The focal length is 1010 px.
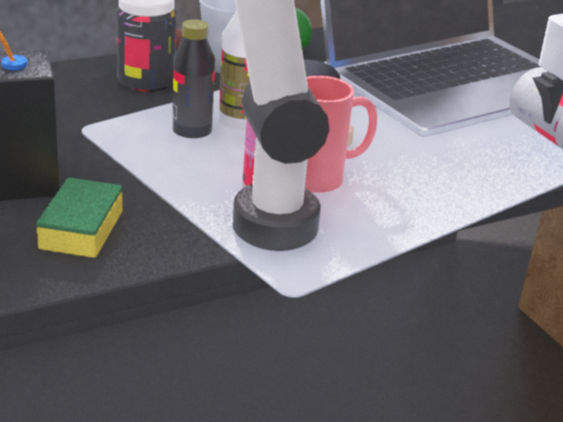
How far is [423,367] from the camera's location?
197.0 cm

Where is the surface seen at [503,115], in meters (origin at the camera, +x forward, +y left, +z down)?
(1.312, -0.286, -0.123)

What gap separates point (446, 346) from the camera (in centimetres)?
203.1

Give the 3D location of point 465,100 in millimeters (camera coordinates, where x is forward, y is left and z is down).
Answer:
(1322, -239, -143)

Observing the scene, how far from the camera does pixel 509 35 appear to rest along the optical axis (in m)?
1.573

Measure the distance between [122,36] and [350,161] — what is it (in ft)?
1.112

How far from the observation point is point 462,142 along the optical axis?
49.03 inches

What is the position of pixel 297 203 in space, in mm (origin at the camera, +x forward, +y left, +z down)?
(1011, -16, -8)

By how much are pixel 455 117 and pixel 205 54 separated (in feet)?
1.096

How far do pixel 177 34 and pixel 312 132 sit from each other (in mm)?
507

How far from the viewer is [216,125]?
123.8 cm

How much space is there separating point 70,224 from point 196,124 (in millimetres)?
273

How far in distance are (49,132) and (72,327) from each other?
0.997 meters

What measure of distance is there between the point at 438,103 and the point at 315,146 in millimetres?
394

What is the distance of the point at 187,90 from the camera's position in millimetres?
1171

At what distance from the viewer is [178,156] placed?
116.3 cm

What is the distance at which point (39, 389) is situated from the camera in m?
1.830

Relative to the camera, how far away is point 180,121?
1.196 m
